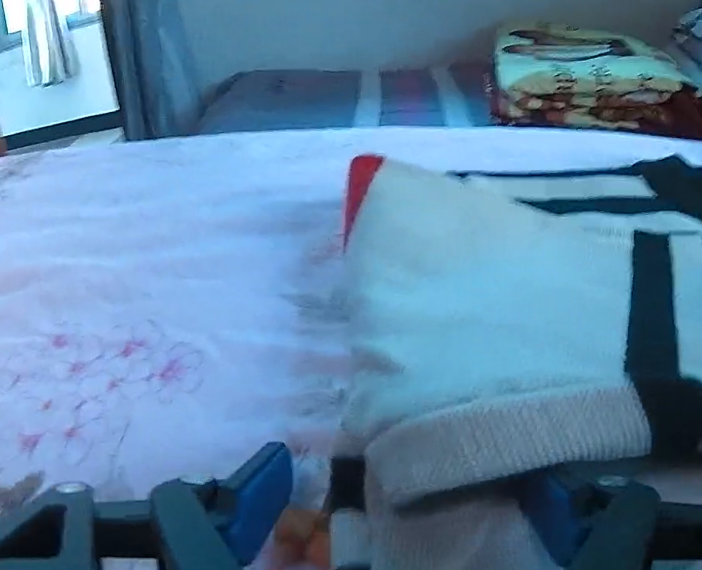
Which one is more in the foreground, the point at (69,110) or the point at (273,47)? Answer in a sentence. The point at (273,47) is in front.
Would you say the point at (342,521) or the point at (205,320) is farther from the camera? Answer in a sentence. That would be the point at (205,320).
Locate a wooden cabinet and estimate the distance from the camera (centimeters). This photo doesn't show any wooden cabinet.
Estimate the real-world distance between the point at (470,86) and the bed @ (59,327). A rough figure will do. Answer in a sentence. That's roughly 133cm.
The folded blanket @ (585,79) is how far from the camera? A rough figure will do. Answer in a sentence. Its depth is about 102cm.
